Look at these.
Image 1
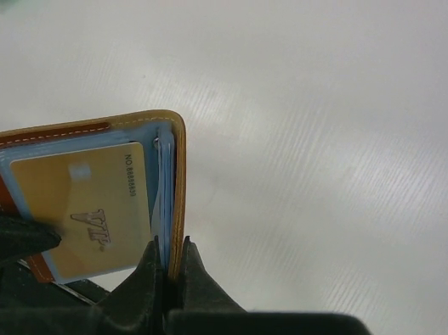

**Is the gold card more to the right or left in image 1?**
left

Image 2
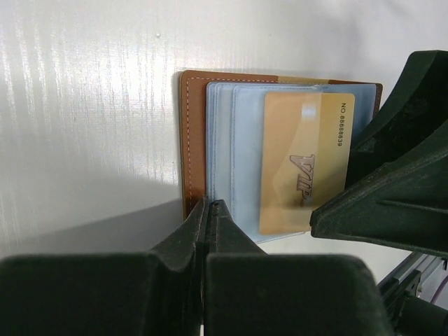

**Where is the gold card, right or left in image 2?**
right

